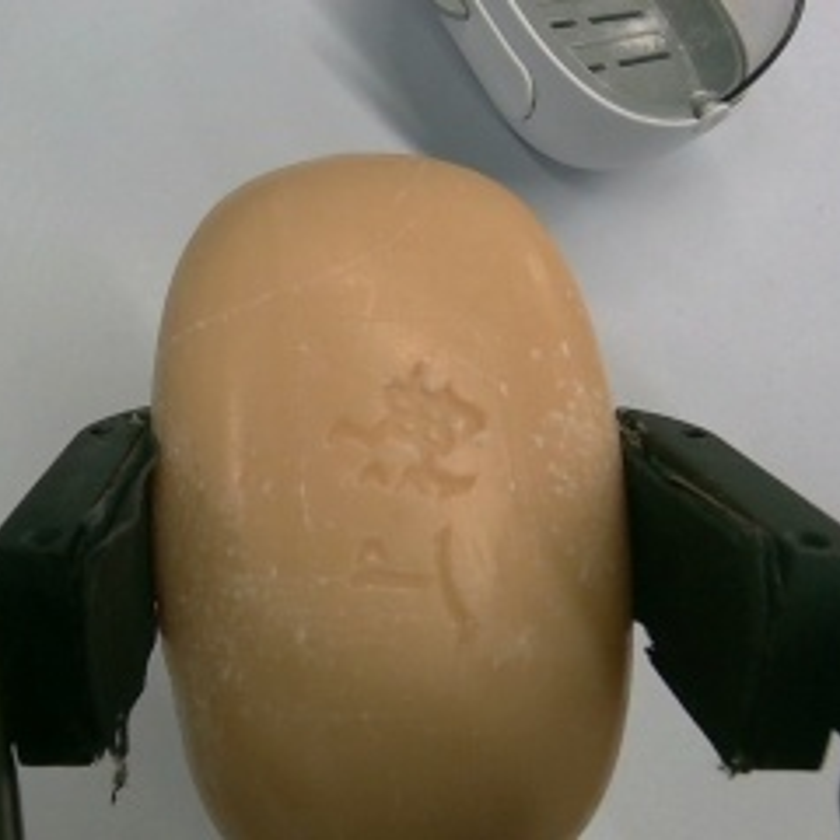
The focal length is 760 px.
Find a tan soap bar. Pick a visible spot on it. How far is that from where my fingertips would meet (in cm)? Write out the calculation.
Where the fingertips would meet: at (384, 463), depth: about 11.2 cm
Tan soap bar: at (393, 565), depth: about 7.6 cm
Ahead = object depth - fingertip depth = 7.6 - 11.2 = -3.6 cm
Right of the fingertips: about -0.2 cm
Down from the fingertips: about 0.8 cm
Distance = sqrt(ahead^2 + right^2 + down^2) = sqrt((-3.6)^2 + (-0.2)^2 + 0.8^2) = 3.7 cm
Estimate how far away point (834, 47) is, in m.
0.280
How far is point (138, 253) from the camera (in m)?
0.222
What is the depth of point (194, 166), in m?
0.232
